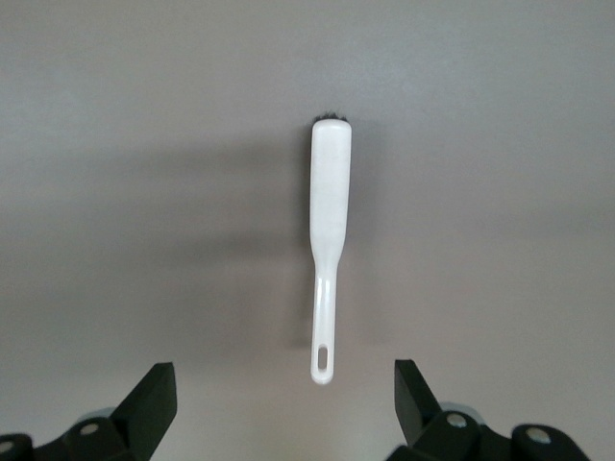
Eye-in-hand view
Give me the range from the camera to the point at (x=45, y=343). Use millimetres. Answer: Looking through the camera, the point at (x=45, y=343) is about 497 millimetres away.
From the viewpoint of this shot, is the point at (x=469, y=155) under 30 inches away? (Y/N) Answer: Y.
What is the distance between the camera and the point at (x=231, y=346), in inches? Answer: The point at (x=231, y=346) has a depth from the camera of 19.5 inches.
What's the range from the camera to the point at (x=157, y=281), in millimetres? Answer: The depth of the point at (x=157, y=281) is 469 millimetres.
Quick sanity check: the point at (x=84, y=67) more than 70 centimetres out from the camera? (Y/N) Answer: N.
